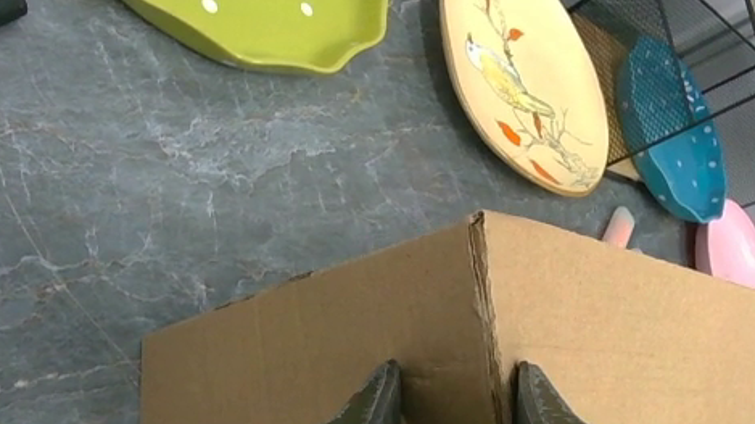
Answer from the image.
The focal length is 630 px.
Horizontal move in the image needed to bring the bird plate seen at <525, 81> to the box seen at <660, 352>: right.
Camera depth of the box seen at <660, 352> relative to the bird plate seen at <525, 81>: closer.
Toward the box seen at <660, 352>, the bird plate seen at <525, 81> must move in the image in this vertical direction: down.
